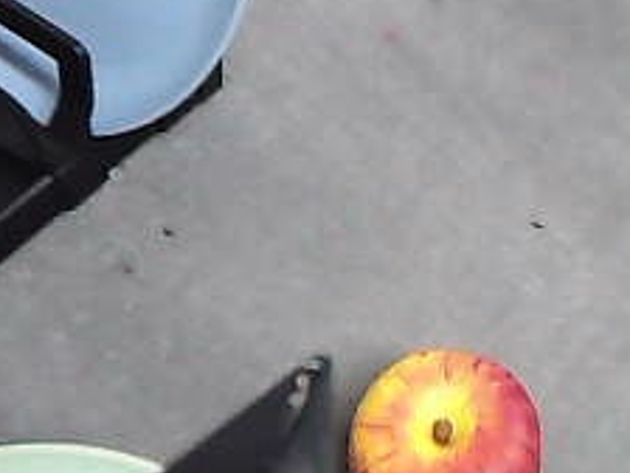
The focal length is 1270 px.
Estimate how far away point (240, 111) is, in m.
0.607
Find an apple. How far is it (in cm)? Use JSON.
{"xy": [445, 434], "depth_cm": 45.2}
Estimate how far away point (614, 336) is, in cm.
56.1
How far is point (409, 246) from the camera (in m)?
0.574
